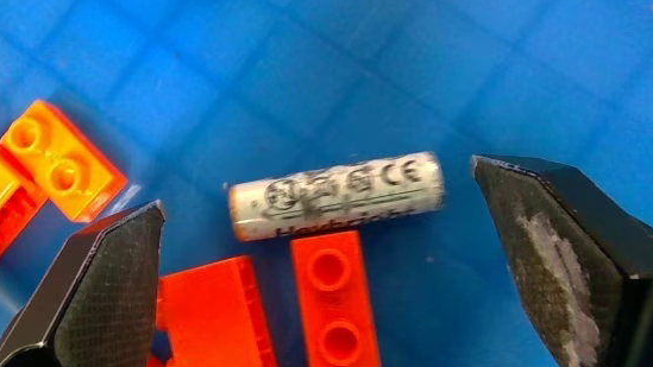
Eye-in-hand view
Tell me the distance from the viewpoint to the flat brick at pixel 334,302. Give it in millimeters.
110 mm

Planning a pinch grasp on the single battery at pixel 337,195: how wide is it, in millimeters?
15 mm

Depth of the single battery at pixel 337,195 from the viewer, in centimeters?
11.0 cm

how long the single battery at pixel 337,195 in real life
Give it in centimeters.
5.1 cm

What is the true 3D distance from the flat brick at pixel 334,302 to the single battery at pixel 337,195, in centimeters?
2.5 cm

